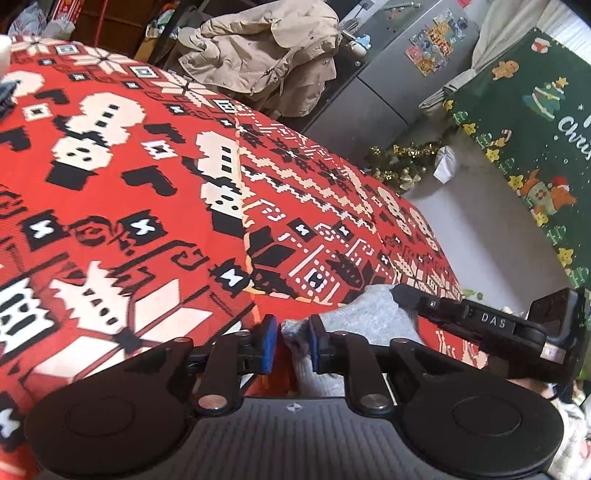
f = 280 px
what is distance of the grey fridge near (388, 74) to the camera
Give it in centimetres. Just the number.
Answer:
118.5
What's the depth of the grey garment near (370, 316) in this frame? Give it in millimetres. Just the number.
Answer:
208
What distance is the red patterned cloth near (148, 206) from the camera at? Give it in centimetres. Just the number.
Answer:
16.8
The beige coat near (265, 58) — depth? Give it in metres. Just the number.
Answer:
0.693
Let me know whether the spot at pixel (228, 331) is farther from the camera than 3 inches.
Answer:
Yep
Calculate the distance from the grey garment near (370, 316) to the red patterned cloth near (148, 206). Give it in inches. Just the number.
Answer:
7.2
